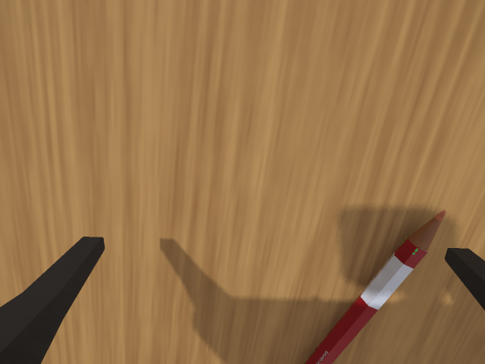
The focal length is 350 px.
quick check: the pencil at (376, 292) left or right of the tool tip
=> right
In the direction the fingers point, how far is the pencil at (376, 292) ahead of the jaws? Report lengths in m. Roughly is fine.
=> 0.02 m
